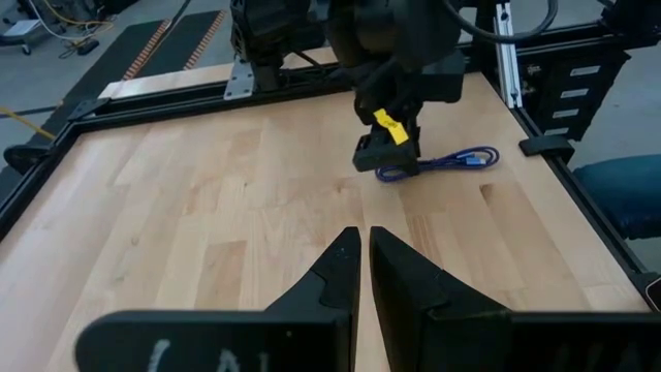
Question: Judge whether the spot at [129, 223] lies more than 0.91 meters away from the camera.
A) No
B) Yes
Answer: A

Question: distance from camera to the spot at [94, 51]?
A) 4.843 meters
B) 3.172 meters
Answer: B

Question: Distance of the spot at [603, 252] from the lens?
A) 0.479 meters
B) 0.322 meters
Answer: B

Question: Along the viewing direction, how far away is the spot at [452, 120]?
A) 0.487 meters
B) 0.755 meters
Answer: A

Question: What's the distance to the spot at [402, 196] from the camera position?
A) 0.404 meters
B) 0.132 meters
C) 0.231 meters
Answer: A

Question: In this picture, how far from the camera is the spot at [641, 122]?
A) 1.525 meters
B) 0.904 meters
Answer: A

